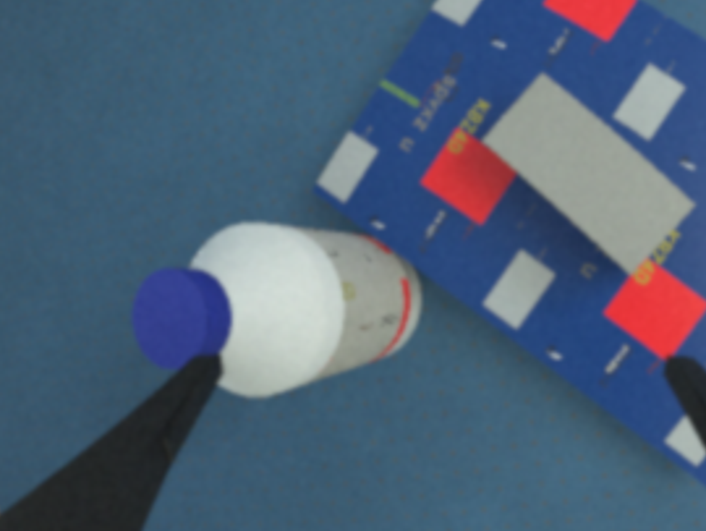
Give me the range from the camera to the book @ column 689, row 116.
[A] 9.1 inches
[B] 4.2 inches
[C] 2.0 inches
[D] 19.7 inches
-> A
What's the depth of the bottle @ column 278, row 307 in this frame?
[A] 16.6 inches
[B] 8.1 inches
-> B
How far into the scene is the block @ column 589, row 173, counting from the camera?
[A] 12.2 inches
[B] 8.3 inches
-> B
In terms of distance to the camera, which is greater: the spot at pixel column 657, row 291 or the spot at pixel column 589, row 427?
[A] the spot at pixel column 589, row 427
[B] the spot at pixel column 657, row 291
-> A
How far is the spot at pixel column 346, row 427 from where the picture was taken?
[A] 5.5 inches
[B] 12.8 inches
[C] 3.6 inches
[D] 8.4 inches
-> B
Estimate the camera's range to the spot at pixel column 451, row 192.
[A] 6.2 inches
[B] 10.7 inches
[C] 18.6 inches
-> B
